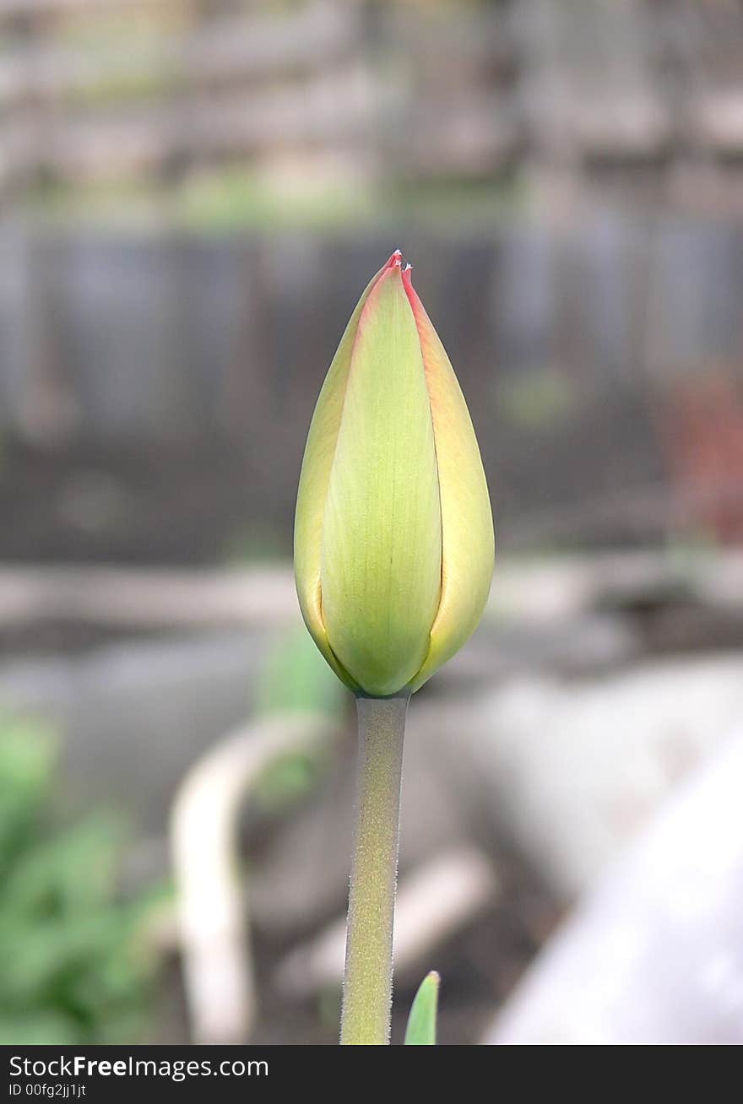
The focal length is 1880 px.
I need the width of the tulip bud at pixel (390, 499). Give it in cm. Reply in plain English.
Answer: About 2.4 centimetres.
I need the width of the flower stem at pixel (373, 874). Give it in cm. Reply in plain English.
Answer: About 0.5 centimetres.
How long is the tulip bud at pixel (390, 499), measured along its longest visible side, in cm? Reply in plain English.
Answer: Roughly 5.4 centimetres at its longest.
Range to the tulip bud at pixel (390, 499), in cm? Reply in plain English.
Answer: It's 22.9 centimetres away.
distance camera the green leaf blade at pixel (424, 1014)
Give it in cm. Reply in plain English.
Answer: Depth: 25.5 centimetres.
